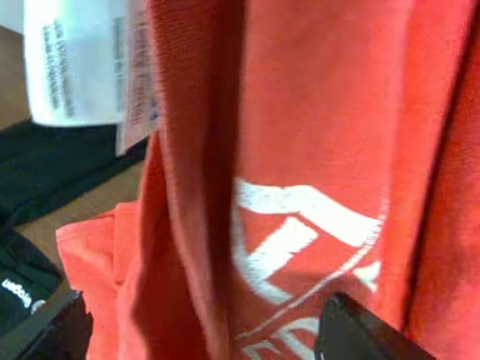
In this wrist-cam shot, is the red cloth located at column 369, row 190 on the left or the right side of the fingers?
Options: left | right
right
